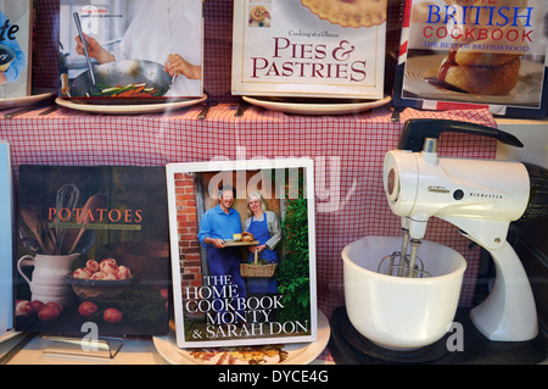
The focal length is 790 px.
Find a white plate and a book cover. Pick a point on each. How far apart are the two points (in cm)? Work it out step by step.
White plate: at (233, 353), depth: about 124.2 cm
Book cover: at (242, 253), depth: about 125.7 cm
Offset across the image: about 15.7 cm
Depth offset = 125.7 - 124.2 = 1.5 cm
Straight-line distance = sqrt(offset across the image^2 + depth offset^2) = sqrt(15.7^2 + 1.5^2) = 15.8 cm
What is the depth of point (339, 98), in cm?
128.5
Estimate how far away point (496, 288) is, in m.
1.28
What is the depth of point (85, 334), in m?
1.27
